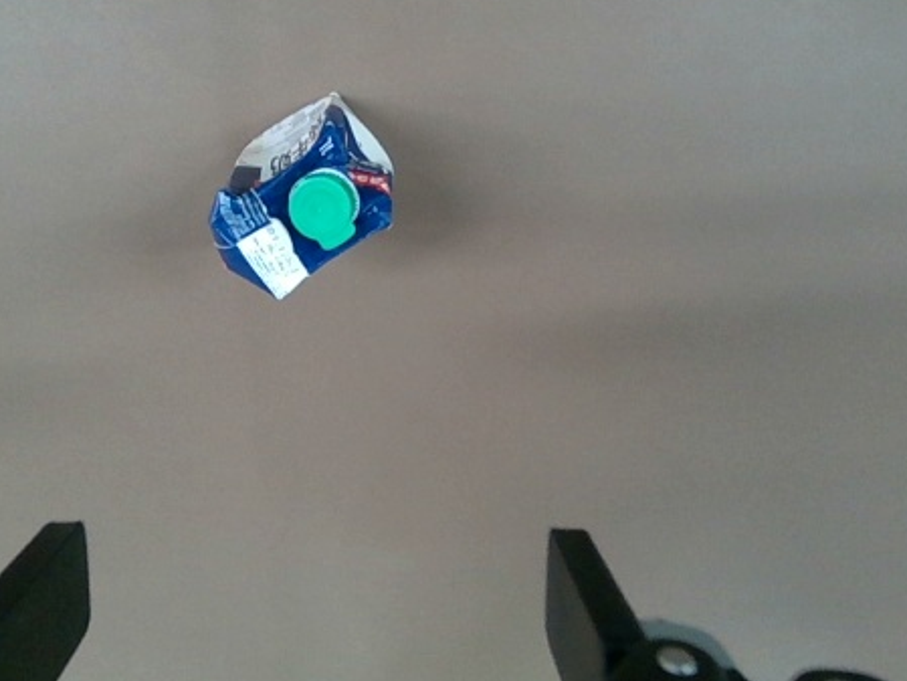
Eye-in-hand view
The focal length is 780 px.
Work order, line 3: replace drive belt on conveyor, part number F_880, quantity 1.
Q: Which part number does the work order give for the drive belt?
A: F_880
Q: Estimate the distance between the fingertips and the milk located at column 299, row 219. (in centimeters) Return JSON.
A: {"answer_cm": 22.8}
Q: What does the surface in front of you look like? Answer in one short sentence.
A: It is a plain, greyish-beige surface with a few soft shadows.
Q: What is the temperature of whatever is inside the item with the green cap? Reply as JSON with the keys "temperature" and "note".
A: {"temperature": null, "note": "The photo can't show how warm or cold the contents are."}
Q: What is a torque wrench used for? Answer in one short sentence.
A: It is used to tighten a bolt or nut to a chosen torque.
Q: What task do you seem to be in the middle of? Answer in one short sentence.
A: I seem to be getting ready to pick up a carton, though a single photo can't confirm it.
